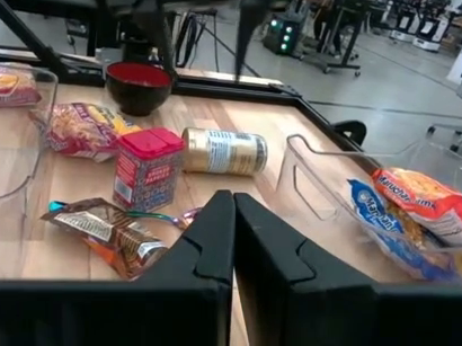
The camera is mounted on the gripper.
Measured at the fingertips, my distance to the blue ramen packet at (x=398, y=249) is 13.3 inches.
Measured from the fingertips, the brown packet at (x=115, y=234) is 9.7 inches away.
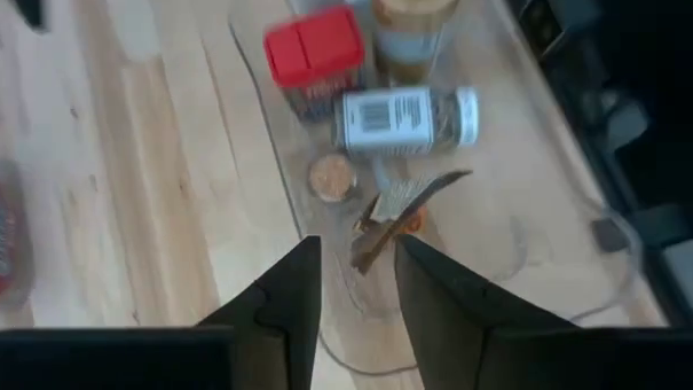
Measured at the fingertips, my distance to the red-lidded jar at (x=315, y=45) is 7.2 inches.
